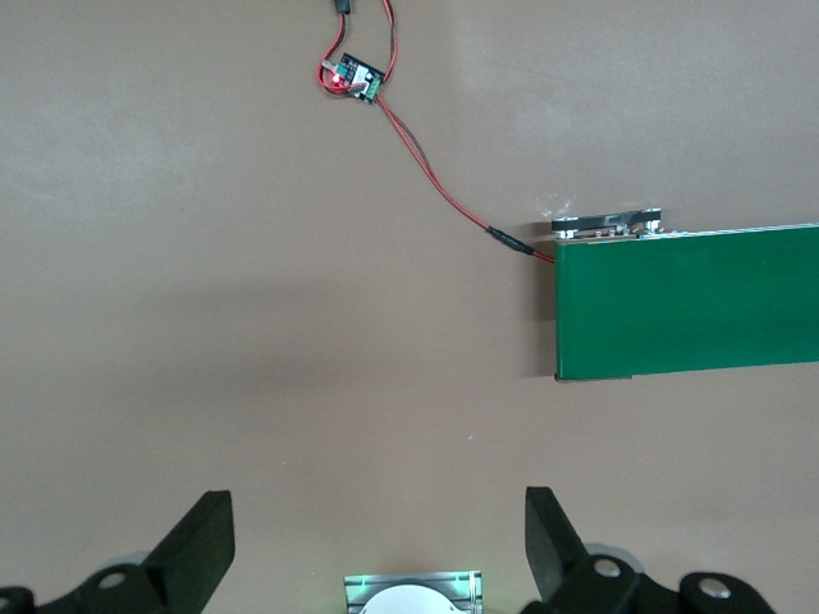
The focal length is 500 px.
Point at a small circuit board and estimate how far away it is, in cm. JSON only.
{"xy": [362, 79], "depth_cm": 52.6}
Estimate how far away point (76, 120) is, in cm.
55.1
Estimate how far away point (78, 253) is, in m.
0.590
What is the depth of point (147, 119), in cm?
55.0
